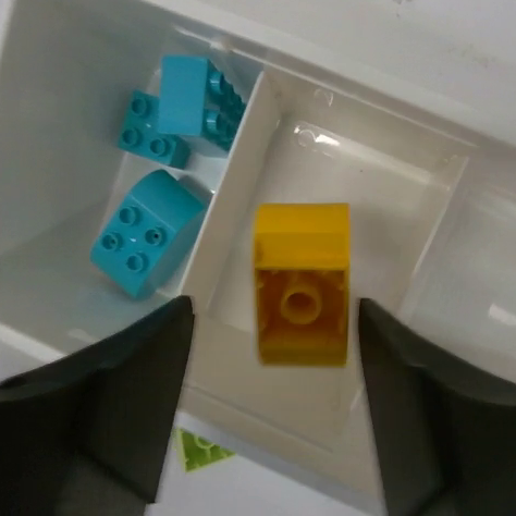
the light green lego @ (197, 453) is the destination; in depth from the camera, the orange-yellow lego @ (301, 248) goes farther
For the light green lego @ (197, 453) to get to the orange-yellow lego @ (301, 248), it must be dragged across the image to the right.
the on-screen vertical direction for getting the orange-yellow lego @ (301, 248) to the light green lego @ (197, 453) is down
